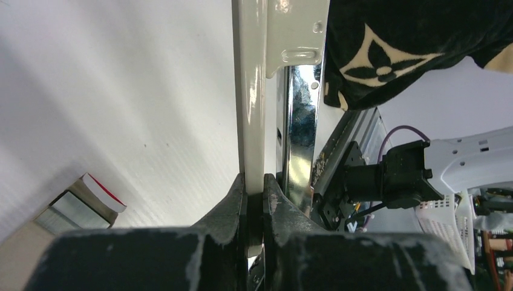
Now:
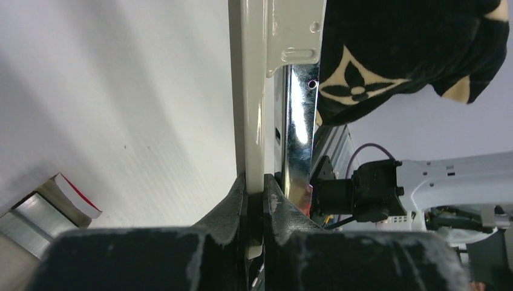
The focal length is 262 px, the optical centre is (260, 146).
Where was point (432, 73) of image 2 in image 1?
[469, 43]
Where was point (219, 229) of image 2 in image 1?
on the gripper
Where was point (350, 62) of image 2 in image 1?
[373, 40]
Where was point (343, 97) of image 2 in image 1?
[369, 79]
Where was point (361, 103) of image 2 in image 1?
[389, 84]
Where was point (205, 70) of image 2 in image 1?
[219, 64]
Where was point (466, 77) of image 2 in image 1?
[511, 44]
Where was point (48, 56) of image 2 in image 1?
[70, 66]
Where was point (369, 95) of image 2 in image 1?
[397, 74]
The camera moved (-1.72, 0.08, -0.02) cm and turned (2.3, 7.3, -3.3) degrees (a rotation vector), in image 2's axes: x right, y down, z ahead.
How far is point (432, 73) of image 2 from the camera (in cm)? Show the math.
Match in image 1: (469, 43)
Lens distortion: small
With the camera's turn undone = (469, 43) rotated by (-2.3, -7.3, 3.3) degrees = (422, 73)
Disparity in x = 422 - 432 = -10 px
Pixels from centre = 422 - 260 = 162 px
Depth = (focal length · move right - pixels from centre · move ahead) / disparity = (262 · (-1.72) - 162 · (-0.02)) / (-10) = (-450.64 - (-3.24)) / (-10) = -447.4 / (-10) = 44.7 cm
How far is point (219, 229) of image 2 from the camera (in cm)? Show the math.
Match in image 1: it moves with the camera, so can't triangulate
Depth ≈ 7.4 cm
